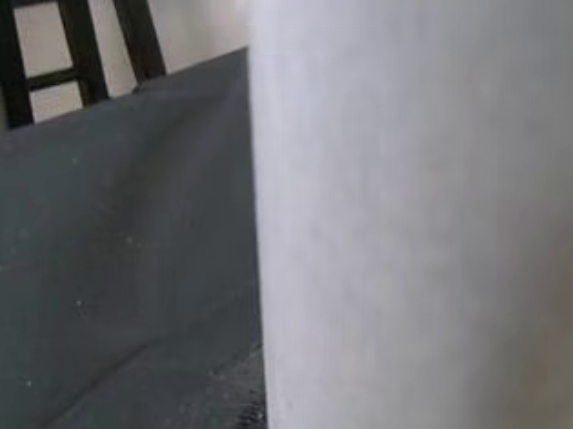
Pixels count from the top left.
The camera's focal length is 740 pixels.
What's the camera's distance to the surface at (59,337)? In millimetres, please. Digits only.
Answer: 221
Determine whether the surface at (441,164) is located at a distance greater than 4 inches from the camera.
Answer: No.
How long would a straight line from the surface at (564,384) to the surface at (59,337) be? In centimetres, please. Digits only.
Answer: 19.3
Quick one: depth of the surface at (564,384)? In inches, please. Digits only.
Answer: 1.9
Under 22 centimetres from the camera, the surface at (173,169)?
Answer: No.
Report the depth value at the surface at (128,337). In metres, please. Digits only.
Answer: 0.219
